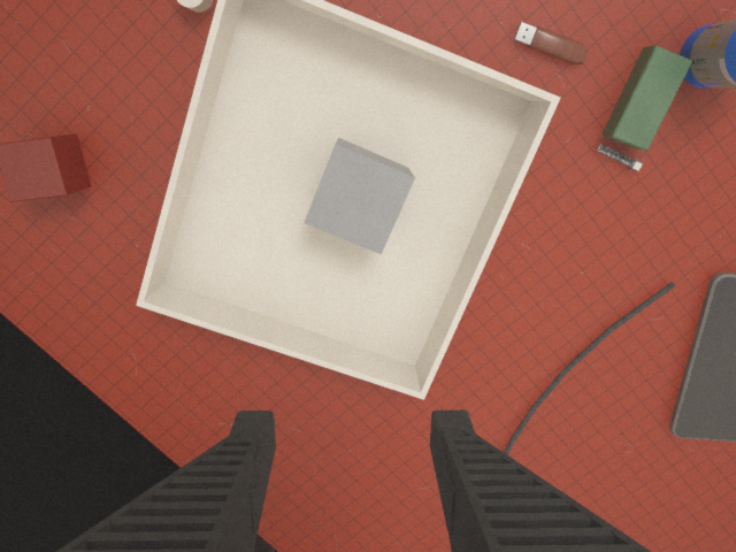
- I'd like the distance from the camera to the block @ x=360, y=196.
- 383mm
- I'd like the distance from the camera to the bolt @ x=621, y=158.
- 431mm
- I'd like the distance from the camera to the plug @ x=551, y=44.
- 405mm
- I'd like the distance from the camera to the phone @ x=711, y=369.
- 486mm
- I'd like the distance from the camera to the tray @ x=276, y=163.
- 433mm
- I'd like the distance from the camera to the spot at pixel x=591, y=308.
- 477mm
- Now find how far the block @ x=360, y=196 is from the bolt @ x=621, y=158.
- 207mm
